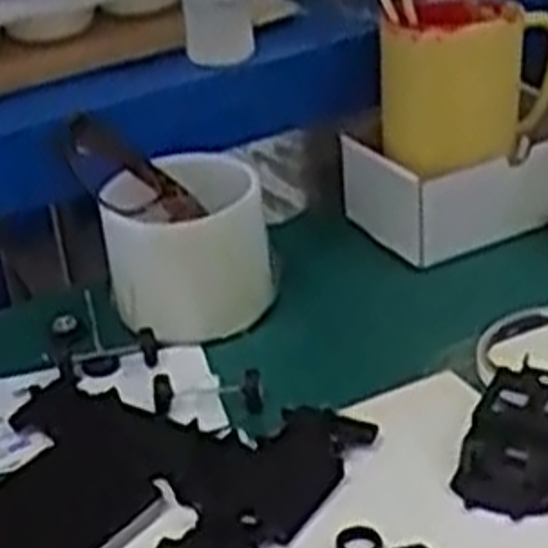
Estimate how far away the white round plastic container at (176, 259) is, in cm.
70.6
